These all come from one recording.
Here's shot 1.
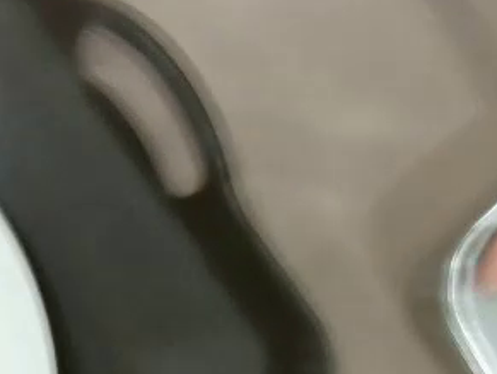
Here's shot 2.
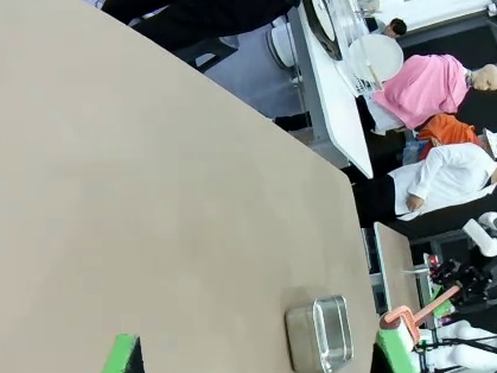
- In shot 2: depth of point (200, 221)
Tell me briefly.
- 528 mm from the camera.
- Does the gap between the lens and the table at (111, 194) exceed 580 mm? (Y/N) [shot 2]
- N
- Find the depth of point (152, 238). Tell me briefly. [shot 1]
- Around 257 mm.
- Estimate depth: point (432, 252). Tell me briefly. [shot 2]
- 4557 mm or so.
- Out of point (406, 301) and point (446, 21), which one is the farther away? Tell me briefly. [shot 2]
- Point (446, 21), I'd say.
